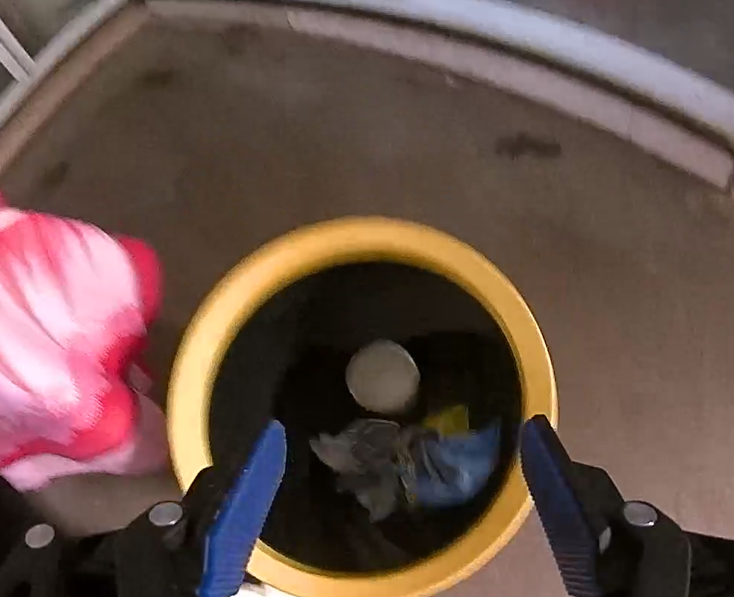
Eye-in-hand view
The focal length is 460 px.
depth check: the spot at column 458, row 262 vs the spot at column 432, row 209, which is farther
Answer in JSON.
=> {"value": "spot at column 432, row 209"}
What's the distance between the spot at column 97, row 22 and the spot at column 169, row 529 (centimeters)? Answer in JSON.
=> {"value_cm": 172.5}
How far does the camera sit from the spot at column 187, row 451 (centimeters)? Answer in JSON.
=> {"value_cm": 30.6}
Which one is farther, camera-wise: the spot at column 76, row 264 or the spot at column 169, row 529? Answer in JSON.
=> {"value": "spot at column 76, row 264"}
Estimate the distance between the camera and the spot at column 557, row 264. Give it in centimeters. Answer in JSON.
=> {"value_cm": 59.2}
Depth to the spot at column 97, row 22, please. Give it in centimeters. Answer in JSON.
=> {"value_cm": 116.2}
